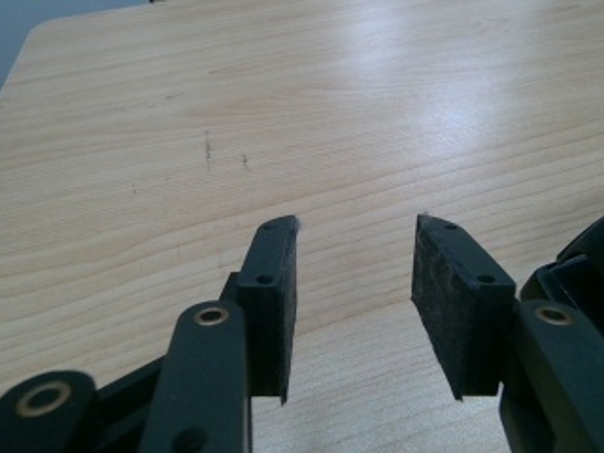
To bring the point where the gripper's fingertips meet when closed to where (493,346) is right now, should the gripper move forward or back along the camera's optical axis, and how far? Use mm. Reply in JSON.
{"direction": "back", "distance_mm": 46}

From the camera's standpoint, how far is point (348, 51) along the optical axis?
324 mm

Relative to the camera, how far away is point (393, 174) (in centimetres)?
22.3

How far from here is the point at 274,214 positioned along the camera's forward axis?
210mm

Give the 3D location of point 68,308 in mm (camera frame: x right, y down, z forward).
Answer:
(-102, 36, 182)

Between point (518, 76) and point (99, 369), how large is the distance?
0.31m

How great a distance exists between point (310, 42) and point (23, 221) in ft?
0.81

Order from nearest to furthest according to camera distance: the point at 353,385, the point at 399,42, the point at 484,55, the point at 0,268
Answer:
the point at 353,385 → the point at 0,268 → the point at 484,55 → the point at 399,42

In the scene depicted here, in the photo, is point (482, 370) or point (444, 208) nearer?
point (482, 370)

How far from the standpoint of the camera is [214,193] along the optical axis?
22.4 centimetres

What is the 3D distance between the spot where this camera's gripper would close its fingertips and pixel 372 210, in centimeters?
9.7

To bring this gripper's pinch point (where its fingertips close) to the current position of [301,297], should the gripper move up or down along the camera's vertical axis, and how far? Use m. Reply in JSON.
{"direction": "down", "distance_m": 0.023}

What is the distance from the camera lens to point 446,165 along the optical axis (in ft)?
0.74

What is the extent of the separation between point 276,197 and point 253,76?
135 mm

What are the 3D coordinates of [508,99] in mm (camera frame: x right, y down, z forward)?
(136, -84, 263)

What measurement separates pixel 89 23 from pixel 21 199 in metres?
0.26

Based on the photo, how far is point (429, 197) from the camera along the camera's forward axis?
0.686 feet

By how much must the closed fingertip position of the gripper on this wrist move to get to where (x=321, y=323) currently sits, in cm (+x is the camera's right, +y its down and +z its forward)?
(-0.5, 3.2, 5.3)

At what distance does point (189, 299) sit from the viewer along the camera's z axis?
0.18 metres

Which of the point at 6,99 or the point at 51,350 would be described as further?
the point at 6,99

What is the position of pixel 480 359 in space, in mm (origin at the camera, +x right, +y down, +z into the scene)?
(30, 23, 69)

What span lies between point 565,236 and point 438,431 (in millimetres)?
111

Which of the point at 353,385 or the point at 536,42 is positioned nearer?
the point at 353,385

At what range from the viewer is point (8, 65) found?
4.049 ft

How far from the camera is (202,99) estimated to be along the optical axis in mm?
292

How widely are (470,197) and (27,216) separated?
236 mm

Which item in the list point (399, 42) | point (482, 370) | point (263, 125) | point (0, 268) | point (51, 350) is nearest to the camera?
point (482, 370)
